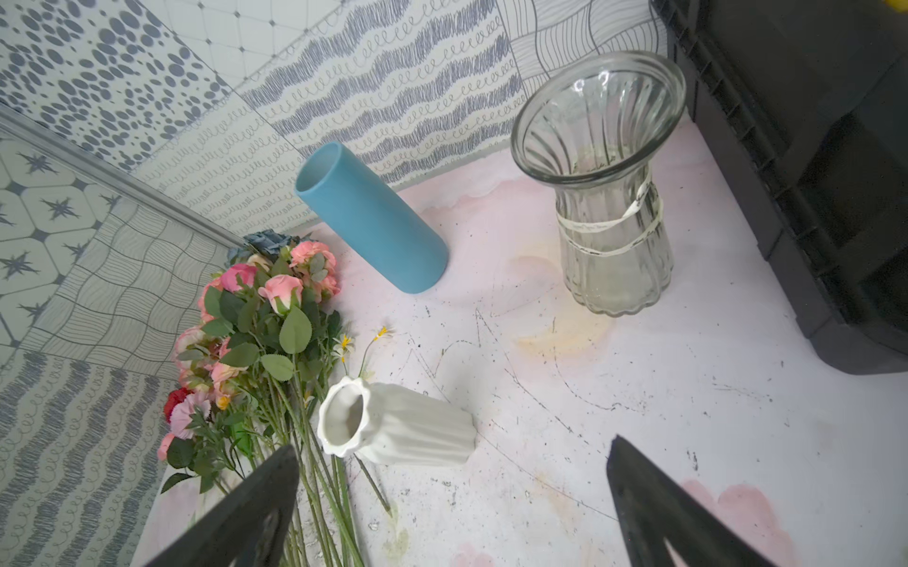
- Going by the photo, to move the red bloom to where the white ribbed vase seen at x=383, y=422 is, would you go right or left?
(1) right (2) left
- (1) right
- Is the 4in finger gap wide enough to fit the blue vase seen at x=348, y=195?
(1) Yes (2) No
- (1) Yes
- I'm trying to figure out the layout here. Is the red bloom on the left or the right of the blue vase seen at x=348, y=195 in the photo?
(1) right (2) left
- (2) left
- versus the blue vase seen at x=348, y=195, is the red bloom farther or closer in camera depth?
(1) closer (2) farther
- (2) farther
- does moving the blue vase seen at x=348, y=195 to the white ribbed vase seen at x=383, y=422 mean bringing it closer to the camera or farther from the camera?
(1) closer (2) farther
- (1) closer
- Picture-wise, is the white ribbed vase seen at x=383, y=422 up or down from the blue vase seen at x=348, y=195?
(1) up (2) down
- (2) down
- which way does the red bloom move in the image to get to the blue vase seen at x=348, y=195, up or down?
(1) down (2) up
- (2) up
